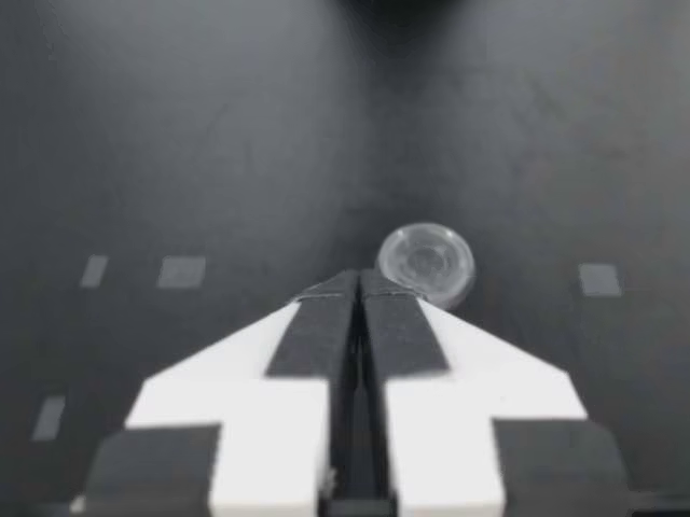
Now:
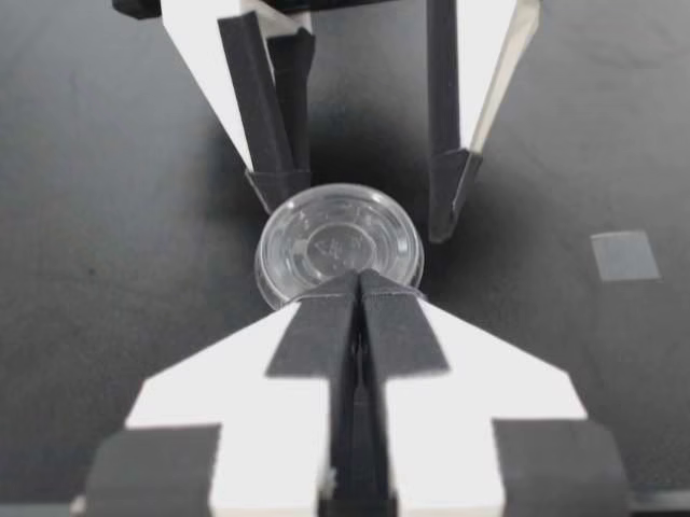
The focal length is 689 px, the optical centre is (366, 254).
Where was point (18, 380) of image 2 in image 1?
[226, 331]
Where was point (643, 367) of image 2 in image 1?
[605, 346]
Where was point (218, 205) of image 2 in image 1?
[343, 234]
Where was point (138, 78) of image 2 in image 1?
[289, 149]
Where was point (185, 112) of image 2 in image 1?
[321, 174]
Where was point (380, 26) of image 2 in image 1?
[448, 122]
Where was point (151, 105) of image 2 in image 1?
[298, 167]
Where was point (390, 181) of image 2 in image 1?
[453, 225]
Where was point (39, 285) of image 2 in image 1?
[234, 277]
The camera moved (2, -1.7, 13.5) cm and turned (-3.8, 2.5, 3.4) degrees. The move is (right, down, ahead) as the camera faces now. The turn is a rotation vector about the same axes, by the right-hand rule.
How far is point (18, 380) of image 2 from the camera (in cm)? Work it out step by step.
In image 1: (226, 331)
Lens distortion: small
With the camera's turn undone = (226, 331) rotated by (3.8, -2.5, -3.4) degrees = (199, 295)
Shift in x = 199 - 18 = 181 px
Pixels from centre = 199 - 366 = -167 px
Depth = (focal length * move right - pixels from centre * move ahead) / shift = (689 * 2 - (-167) * 13.5) / 181 = (1378 - (-2254.5)) / 181 = 3632.5 / 181 = 20.1 cm
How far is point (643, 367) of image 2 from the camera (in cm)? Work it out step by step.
In image 1: (605, 346)
Lens distortion: small
With the camera's turn undone = (605, 346) rotated by (3.8, -2.5, -3.4) degrees = (574, 286)
Shift in y = 286 - 367 = -81 px
Pixels from centre = 286 - 254 = 32 px
Depth = (focal length * move down - pixels from centre * move ahead) / shift = (689 * (-1.7) - 32 * 13.5) / (-81) = (-1171.3 - 432) / (-81) = -1603.3 / (-81) = 19.8 cm
